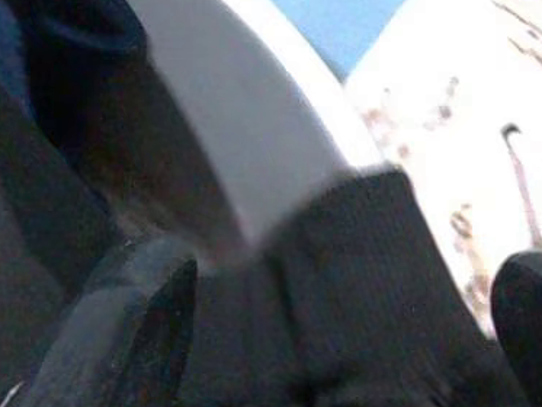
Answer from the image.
The black cloth located at column 339, row 323 has a depth from the camera of 0.124m.
From the viewpoint of this photo, the spot at pixel column 429, row 340 is 0.114m away.
From the lens, the spot at pixel column 224, row 210 is about 0.210m away.
For the spot at pixel column 288, row 377 versus the spot at pixel column 292, row 34, closer to the camera is the spot at pixel column 288, row 377.
